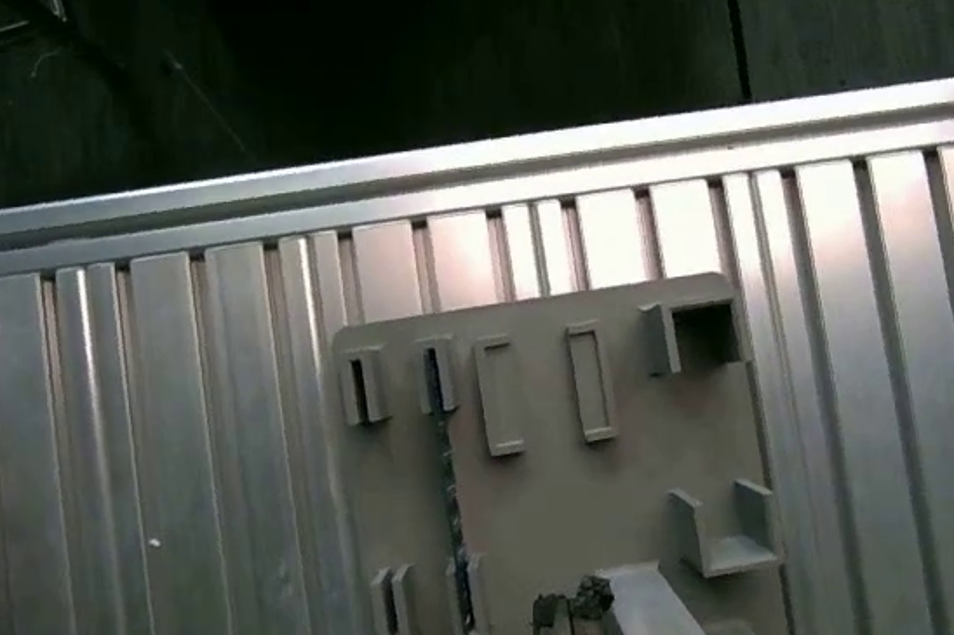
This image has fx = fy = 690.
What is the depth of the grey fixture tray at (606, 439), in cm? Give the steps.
Real size ≈ 20.8 cm
Opposite edges: (355, 534), (761, 474)
Apparent size = √((761 − 355)² + (534 − 474)²) = 410 px
Depth = focal length × real size / apparent size = 690 × 20.8 / 410 = 35.0 cm
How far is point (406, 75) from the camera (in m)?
1.179
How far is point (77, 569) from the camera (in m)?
0.349
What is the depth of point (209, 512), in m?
0.352
